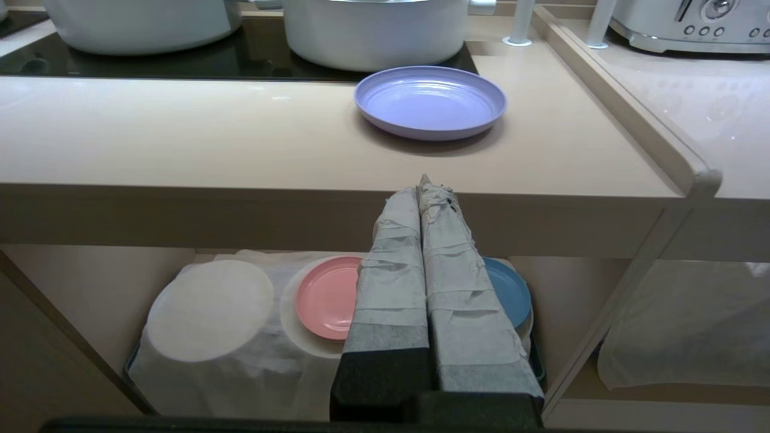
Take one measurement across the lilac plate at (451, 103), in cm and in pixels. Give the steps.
Real size ≈ 19.0 cm
Edges: (357, 103), (506, 103)
Size in the image = 506 − 357 = 149 px
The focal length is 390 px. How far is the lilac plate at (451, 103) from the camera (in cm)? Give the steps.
Depth = focal length × real size / size in the image = 390 × 19.0 / 149 = 49.7 cm
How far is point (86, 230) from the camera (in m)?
0.431
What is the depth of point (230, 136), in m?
0.459
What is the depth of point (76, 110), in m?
0.502
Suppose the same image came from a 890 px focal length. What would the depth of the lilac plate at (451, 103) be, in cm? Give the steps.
Depth = focal length × real size / size in the image = 890 × 19.0 / 149 = 113.5 cm
